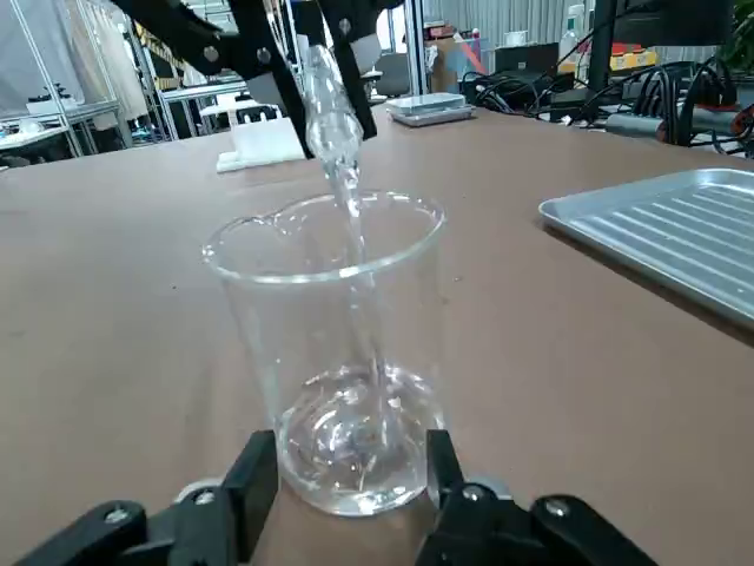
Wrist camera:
* **wrist-cam TCP alignment to the test tube near x=326, y=111:** 1.4 cm to the left / 12.4 cm up.
* **fingertip approach distance the test tube near x=326, y=111:** 5.6 cm.
